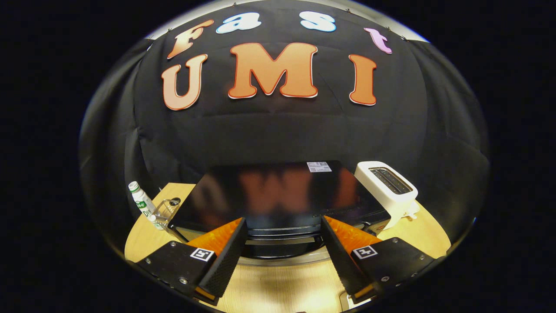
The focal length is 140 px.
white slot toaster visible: yep
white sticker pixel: (x=319, y=166)
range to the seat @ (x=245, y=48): no seat visible
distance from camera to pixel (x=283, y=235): 13.6 cm
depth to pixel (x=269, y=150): 58.5 cm
